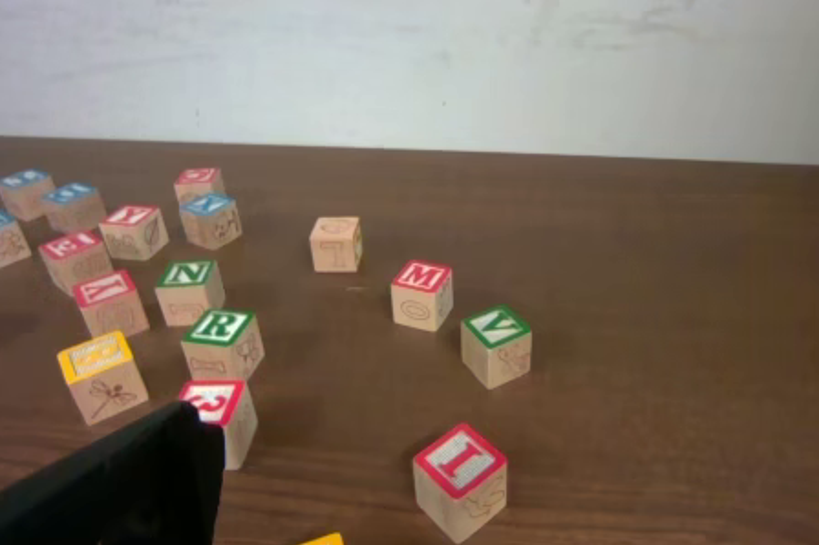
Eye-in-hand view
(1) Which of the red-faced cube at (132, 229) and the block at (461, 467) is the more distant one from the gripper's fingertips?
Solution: The red-faced cube
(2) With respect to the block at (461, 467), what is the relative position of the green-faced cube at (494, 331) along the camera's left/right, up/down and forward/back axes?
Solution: Right 1.4cm; up 4.4cm; forward 7.8cm
